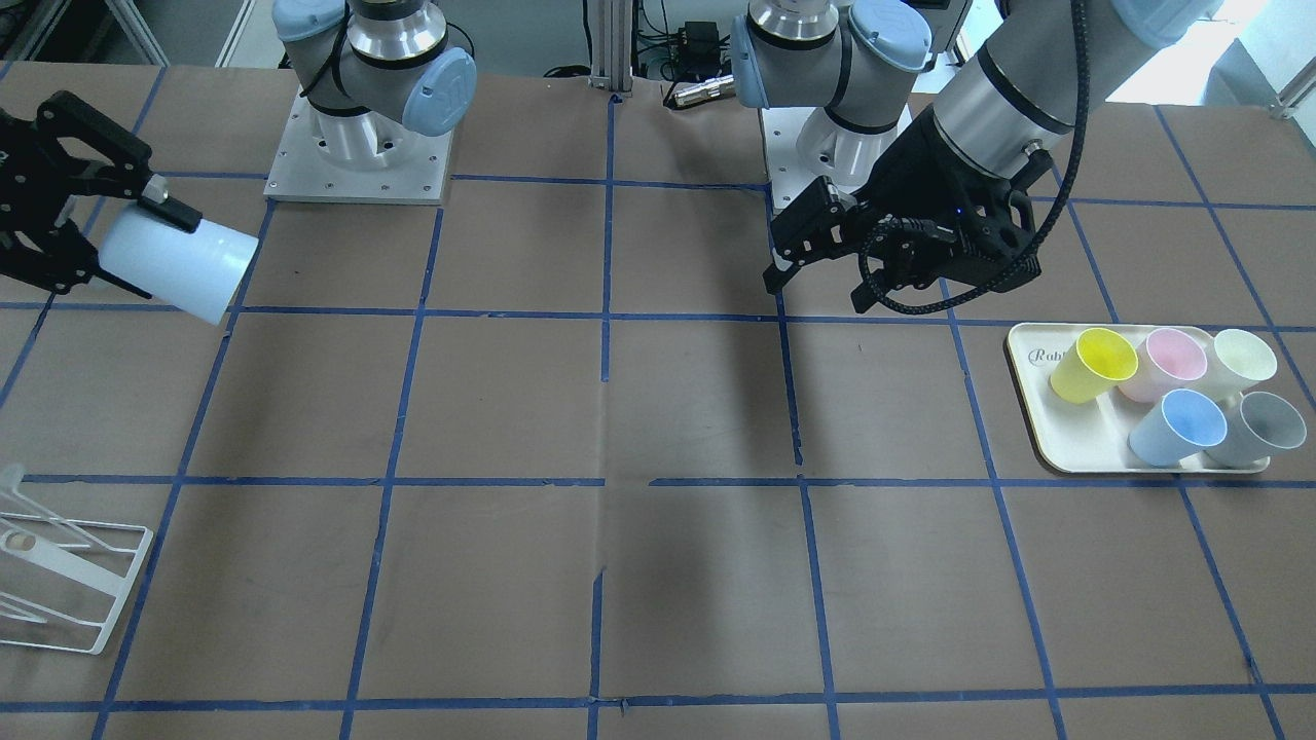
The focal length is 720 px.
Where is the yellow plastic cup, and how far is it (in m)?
(1098, 359), 0.921 m
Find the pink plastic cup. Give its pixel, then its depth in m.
(1167, 359), 0.921 m
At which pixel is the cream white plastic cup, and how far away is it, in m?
(1237, 361), 0.921 m
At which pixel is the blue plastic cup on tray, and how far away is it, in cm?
(1182, 422), 87.3 cm
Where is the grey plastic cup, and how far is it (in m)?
(1259, 429), 0.875 m
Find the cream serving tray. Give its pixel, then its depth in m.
(1093, 436), 0.907 m
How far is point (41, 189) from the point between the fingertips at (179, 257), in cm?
8.5
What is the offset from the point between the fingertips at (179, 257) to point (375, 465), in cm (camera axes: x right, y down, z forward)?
1.8, 19.3, 31.8
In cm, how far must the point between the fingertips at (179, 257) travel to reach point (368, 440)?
37.3
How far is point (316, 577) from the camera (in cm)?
78.2
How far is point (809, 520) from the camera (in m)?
0.838
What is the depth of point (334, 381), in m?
0.903
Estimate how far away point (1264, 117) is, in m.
1.225
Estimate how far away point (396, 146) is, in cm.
106.6
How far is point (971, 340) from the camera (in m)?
0.977
